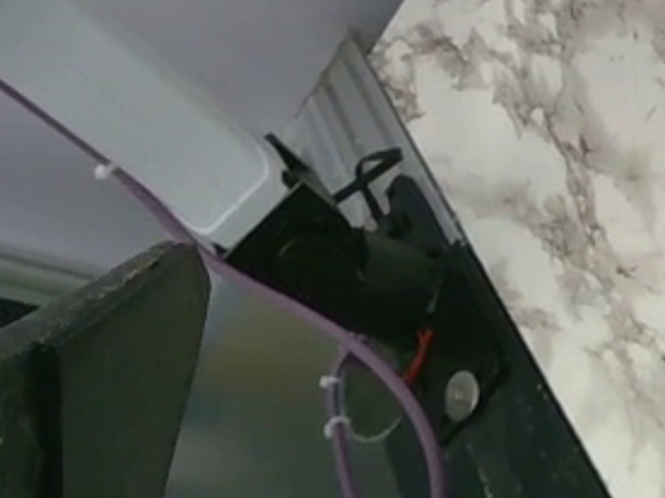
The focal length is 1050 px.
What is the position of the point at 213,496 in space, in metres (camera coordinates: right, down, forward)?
(-0.087, 0.189, 0.867)

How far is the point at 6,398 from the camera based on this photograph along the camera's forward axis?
10.2 cm

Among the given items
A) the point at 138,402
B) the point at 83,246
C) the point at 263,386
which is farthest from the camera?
the point at 83,246

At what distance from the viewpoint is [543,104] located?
62.9cm

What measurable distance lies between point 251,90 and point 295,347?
0.224 metres

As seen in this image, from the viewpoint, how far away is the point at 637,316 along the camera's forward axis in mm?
516

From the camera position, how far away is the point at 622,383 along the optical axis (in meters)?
0.515

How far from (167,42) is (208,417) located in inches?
12.12

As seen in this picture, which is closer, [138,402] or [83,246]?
[138,402]

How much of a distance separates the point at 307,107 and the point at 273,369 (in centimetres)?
22.6

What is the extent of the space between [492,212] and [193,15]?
1.064 ft

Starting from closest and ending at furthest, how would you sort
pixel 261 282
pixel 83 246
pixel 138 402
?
pixel 138 402 → pixel 261 282 → pixel 83 246

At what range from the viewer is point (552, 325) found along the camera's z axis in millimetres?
571

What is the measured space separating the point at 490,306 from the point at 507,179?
81 millimetres

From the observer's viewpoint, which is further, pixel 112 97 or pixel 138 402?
pixel 112 97

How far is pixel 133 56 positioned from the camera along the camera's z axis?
1.703 ft

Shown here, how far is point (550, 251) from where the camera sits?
0.589m

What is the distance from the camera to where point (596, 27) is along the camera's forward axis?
60.0 centimetres

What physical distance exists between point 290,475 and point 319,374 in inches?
2.83

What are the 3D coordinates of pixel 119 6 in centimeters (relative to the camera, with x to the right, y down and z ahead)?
(-15.9, -18.6, 82.3)

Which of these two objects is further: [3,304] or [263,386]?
[3,304]

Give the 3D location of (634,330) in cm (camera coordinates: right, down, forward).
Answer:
(15.2, 4.2, 51.6)

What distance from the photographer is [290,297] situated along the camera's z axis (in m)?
0.601
